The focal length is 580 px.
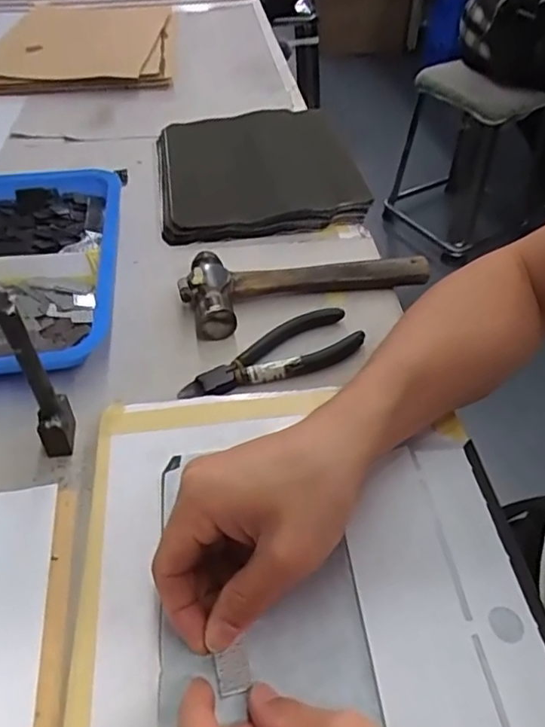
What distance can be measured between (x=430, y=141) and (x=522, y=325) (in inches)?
55.50

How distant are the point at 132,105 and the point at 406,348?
59.3cm

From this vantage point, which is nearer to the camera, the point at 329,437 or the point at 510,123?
the point at 329,437

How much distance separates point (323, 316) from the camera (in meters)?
0.468

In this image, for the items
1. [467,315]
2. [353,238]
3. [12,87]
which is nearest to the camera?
[467,315]

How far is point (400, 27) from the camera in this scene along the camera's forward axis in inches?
95.78

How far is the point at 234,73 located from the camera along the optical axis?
0.873 meters

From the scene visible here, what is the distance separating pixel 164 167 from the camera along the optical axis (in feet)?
2.088

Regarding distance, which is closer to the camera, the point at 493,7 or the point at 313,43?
the point at 493,7

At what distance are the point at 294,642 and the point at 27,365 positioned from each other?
0.703ft

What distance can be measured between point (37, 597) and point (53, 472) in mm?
80

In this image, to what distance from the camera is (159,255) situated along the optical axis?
532mm

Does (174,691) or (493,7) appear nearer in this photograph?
(174,691)

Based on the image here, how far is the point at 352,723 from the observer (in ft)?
0.754

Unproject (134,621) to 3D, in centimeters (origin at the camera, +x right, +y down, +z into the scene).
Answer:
(-7.2, 13.5, 30.8)

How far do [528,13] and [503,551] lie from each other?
4.576 feet

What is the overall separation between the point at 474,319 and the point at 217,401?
0.183m

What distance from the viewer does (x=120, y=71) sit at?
118.2 centimetres

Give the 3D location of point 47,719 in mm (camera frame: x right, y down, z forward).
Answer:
(-109, 172, 285)

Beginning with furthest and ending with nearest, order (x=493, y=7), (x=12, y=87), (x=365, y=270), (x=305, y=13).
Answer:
(x=305, y=13)
(x=493, y=7)
(x=12, y=87)
(x=365, y=270)

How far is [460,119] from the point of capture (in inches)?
63.86

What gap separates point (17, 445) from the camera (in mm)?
389

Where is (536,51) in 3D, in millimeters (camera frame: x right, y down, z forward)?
(613, -725, 1327)
